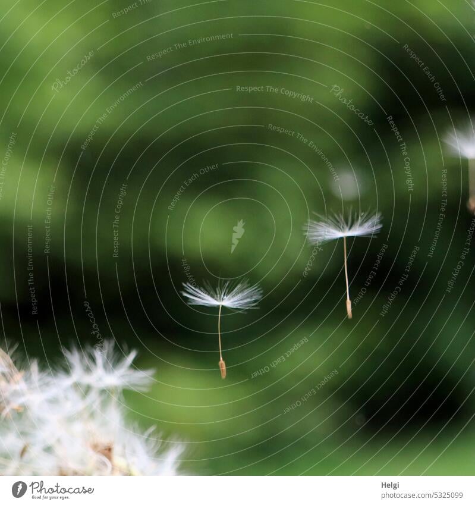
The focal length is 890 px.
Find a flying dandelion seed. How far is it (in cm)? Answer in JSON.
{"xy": [343, 231], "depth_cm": 14.4}
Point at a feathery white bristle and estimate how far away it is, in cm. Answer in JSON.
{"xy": [224, 295], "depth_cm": 14.4}
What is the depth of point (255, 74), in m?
0.142
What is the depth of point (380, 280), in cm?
14.4
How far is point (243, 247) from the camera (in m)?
0.143
